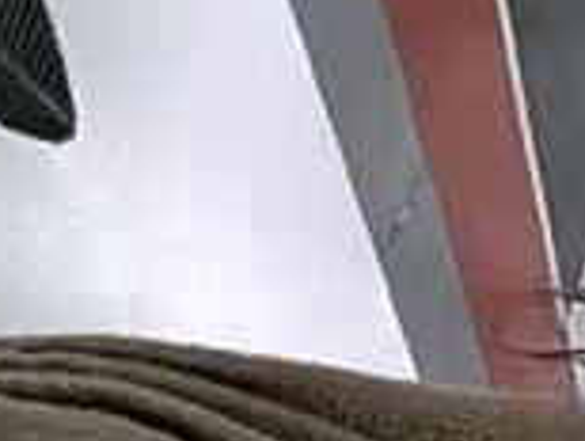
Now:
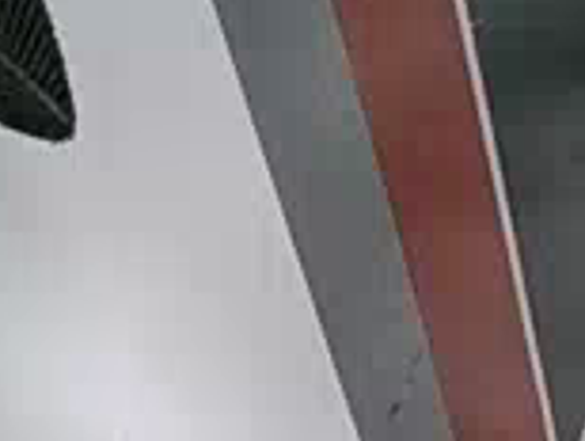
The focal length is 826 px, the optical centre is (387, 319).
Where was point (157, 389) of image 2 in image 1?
[106, 34]
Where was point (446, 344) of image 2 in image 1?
[447, 170]
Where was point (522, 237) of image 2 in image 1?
[526, 62]
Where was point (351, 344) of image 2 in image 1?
[349, 165]
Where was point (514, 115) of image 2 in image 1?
out of view
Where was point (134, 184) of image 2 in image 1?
out of view
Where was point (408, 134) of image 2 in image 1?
out of view
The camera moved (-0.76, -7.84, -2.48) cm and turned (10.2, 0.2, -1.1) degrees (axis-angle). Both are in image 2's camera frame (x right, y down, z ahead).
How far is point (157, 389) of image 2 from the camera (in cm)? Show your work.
Match in image 1: (106, 34)
Lens distortion: small
Corrected for the turn = (106, 34) rotated by (-10.2, -0.2, 1.1) degrees = (119, 185)
Shift in y = 185 − 389 = -204 px
Pixels from centre = 185 − 319 = -134 px
Depth = (focal length × move down − pixels from centre × move ahead) ÷ shift = (826 × (-7.84) − (-134) × (-2.48)) ÷ (-204) = (-6475.84 − 332.32) ÷ (-204) = -6808.16 ÷ (-204) = 33.4 cm
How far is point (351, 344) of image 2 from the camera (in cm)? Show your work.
Match in image 1: (349, 165)
Lens distortion: small
Corrected for the turn = (349, 165) rotated by (-10.2, -0.2, 1.1) degrees = (348, 313)
Shift in y = 313 − 344 = -31 px
Pixels from centre = 313 − 319 = -6 px
Depth = (focal length × move down − pixels from centre × move ahead) ÷ shift = (826 × (-7.84) − (-6) × (-2.48)) ÷ (-31) = (-6475.84 − 14.88) ÷ (-31) = -6490.72 ÷ (-31) = 209.4 cm
